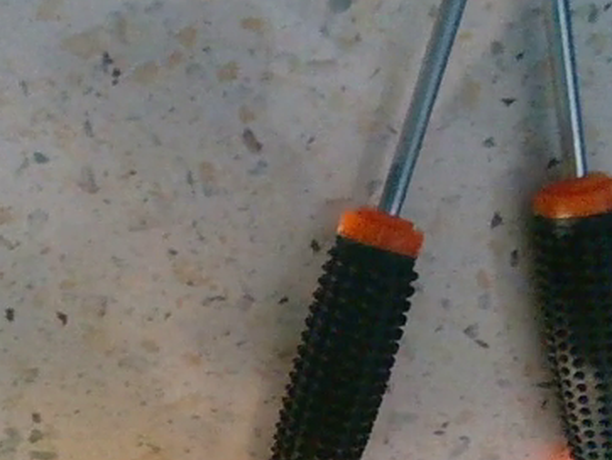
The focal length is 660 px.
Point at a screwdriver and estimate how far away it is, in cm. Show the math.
Location: (344, 362)
Opposite edges: (322, 275), (407, 302)
Size in the image = sqrt((407 - 322)^2 + (302 - 275)^2) = 89 px
True size: about 1.2 cm
Distance from the camera = focal length * true size / size in the image = 660 * 1.2 / 89 = 8.9 cm
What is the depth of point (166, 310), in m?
0.093
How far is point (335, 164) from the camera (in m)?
0.091
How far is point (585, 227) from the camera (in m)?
0.087
